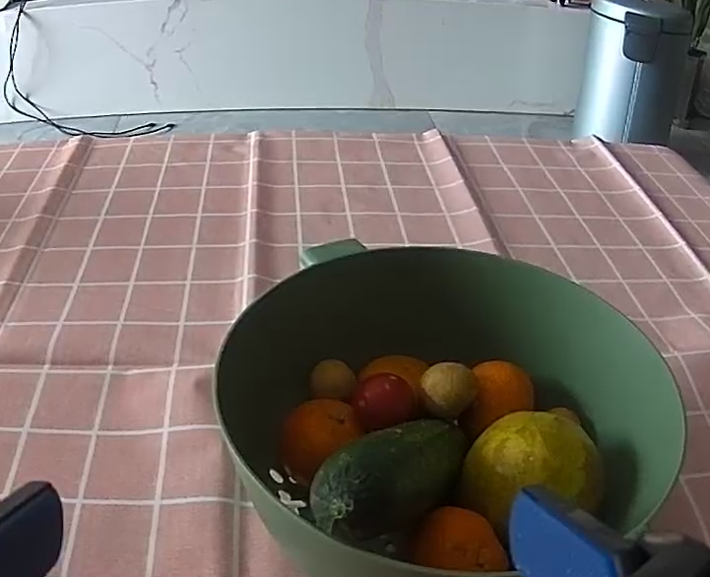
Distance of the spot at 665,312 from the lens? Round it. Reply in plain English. About 48 cm from the camera.
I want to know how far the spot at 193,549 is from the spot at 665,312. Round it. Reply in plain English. Looks like 35 cm.
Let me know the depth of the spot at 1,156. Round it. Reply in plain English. I'd estimate 63 cm.
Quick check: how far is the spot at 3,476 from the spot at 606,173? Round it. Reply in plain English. About 56 cm.
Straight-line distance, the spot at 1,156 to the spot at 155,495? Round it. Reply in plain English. I get 45 cm.
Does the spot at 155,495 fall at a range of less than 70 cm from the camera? Yep.
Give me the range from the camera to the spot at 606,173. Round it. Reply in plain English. I'd say 66 cm.
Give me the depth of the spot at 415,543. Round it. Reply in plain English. Approximately 27 cm.
